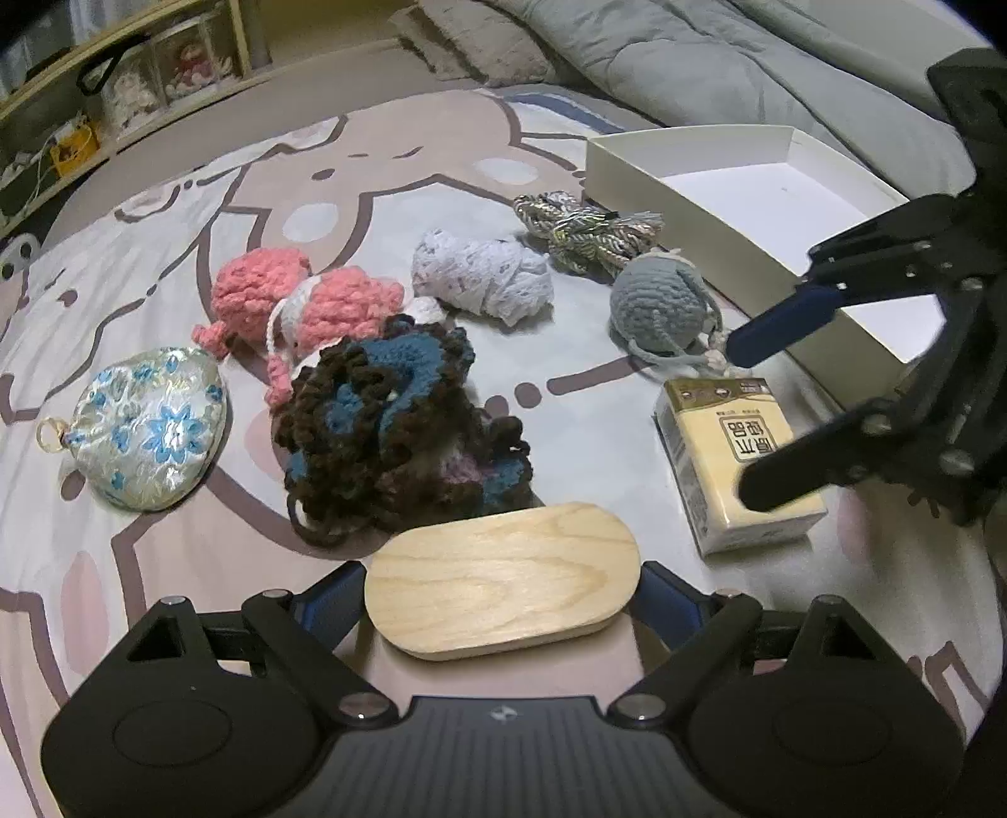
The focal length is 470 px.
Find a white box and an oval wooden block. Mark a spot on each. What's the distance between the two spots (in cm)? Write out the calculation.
White box: pixel (756, 189), depth ≈ 34.3 cm
Oval wooden block: pixel (504, 579), depth ≈ 14.6 cm
Offset in the image plane ≈ 37.8 cm
Depth offset = 34.3 - 14.6 = 19.7 cm
Distance = √(offset in the image plane² + depth offset²) = √(37.8² + 19.7²) = 42.6 cm
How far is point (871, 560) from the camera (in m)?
0.165
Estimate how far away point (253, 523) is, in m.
0.175
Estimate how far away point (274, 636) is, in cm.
7.9
